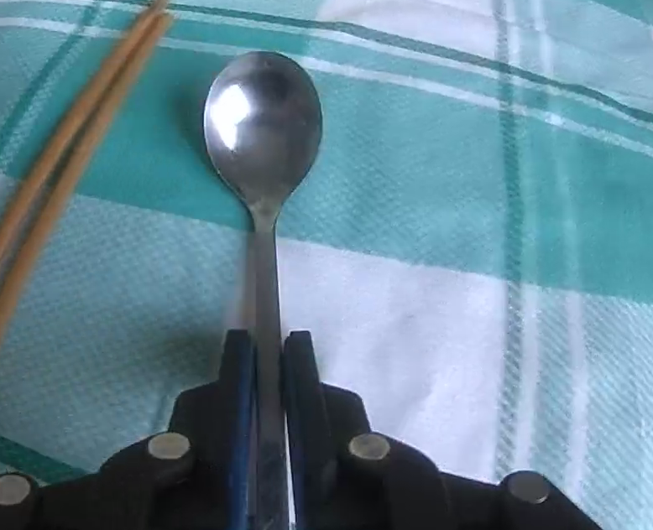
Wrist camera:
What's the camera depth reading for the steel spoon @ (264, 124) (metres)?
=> 0.154 metres.
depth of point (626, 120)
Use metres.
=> 0.191 metres.
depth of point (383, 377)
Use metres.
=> 0.132 metres.
